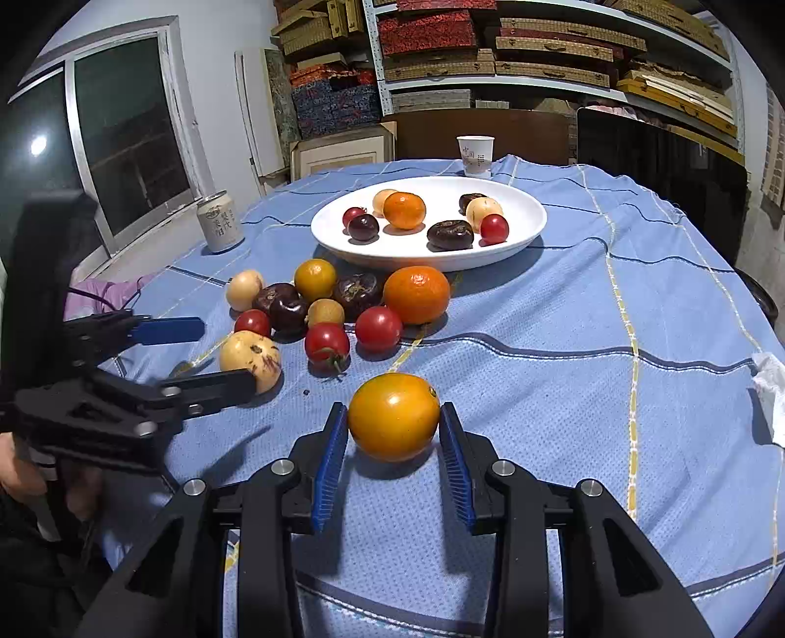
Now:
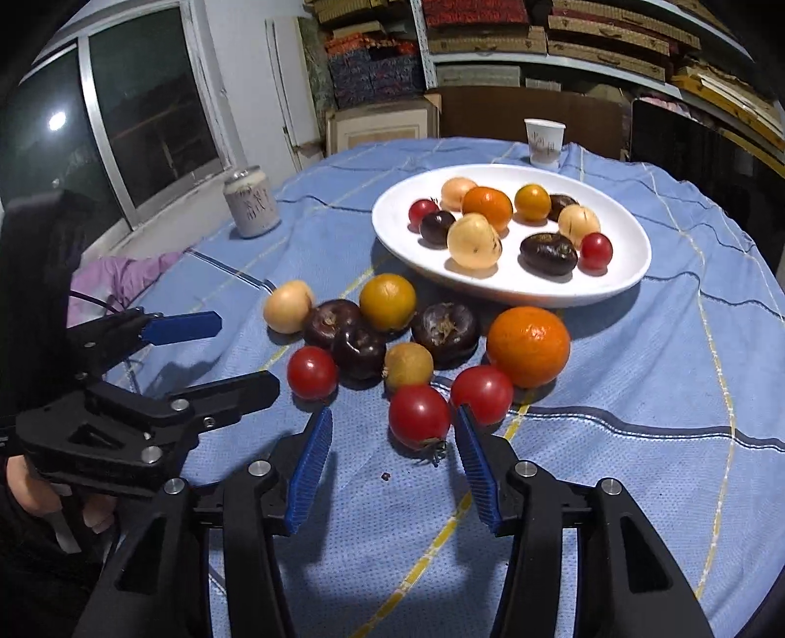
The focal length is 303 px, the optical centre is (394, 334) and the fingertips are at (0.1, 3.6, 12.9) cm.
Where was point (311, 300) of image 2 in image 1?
[261, 283]
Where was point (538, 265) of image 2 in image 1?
[441, 246]
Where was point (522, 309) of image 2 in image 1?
[411, 267]
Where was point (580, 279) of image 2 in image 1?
[475, 249]
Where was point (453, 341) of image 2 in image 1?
[360, 297]
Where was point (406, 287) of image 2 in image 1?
[327, 266]
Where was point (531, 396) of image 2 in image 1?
[424, 332]
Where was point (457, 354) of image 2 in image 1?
[364, 307]
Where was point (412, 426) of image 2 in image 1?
[317, 347]
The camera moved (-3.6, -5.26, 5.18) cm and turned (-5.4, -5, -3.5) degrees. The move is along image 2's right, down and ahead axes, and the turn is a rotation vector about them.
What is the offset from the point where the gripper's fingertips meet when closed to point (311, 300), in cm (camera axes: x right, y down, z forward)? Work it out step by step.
In image 1: (261, 283)
Lens distortion: too large to triangulate
Depth by eye ≈ 20.6 cm
Right of the camera ≈ -5.8 cm
Down from the camera ≈ -2.4 cm
Offset = (right, down, depth) − fingertips = (-5.8, -2.4, 20.6) − (0.1, 3.6, 12.9) = (-5.9, -6.0, 7.7) cm
Between the fingers? no
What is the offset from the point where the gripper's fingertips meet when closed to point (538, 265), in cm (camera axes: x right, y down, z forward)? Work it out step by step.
In image 1: (441, 246)
Lens distortion: too large to triangulate
Depth by eye ≈ 20.4 cm
Right of the camera ≈ 10.8 cm
Down from the camera ≈ -5.2 cm
Offset = (right, down, depth) − fingertips = (10.8, -5.2, 20.4) − (0.1, 3.6, 12.9) = (10.7, -8.8, 7.5) cm
Between the fingers? no
